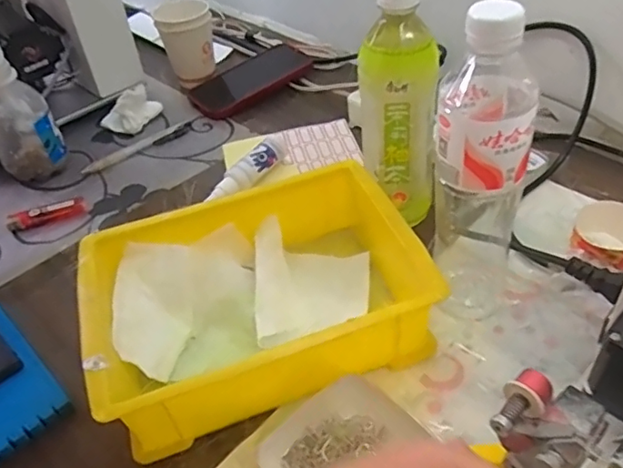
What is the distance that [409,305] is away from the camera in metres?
0.377

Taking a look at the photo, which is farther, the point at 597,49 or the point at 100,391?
the point at 597,49

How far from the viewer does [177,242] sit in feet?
1.568

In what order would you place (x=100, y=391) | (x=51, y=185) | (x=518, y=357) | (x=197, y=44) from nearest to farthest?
(x=100, y=391) → (x=518, y=357) → (x=51, y=185) → (x=197, y=44)

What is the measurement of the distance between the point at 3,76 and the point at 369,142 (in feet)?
1.249

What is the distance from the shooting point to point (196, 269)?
1.546 feet

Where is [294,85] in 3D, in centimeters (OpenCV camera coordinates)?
(-2.2, -19.4, 74.5)

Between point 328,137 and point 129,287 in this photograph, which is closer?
point 129,287

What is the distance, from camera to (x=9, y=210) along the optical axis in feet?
1.995

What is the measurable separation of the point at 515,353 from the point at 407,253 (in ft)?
0.372

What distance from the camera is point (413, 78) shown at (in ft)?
1.415

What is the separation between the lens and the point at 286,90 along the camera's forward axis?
737mm

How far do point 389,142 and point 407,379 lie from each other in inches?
7.58

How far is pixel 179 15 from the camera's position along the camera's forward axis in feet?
2.335

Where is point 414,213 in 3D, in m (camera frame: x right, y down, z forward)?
(0.095, -0.019, 0.519)

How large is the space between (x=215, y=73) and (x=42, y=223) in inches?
12.15

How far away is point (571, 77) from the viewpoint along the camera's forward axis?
565mm

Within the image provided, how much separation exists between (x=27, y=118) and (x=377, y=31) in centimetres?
39.3

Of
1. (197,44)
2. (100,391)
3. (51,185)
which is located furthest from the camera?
(197,44)

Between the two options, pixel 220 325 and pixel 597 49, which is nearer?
pixel 220 325

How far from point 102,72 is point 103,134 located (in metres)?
0.075

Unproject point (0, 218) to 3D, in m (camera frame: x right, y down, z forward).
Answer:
(-0.319, -0.015, 0.598)

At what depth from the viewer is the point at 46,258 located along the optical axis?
0.562 metres
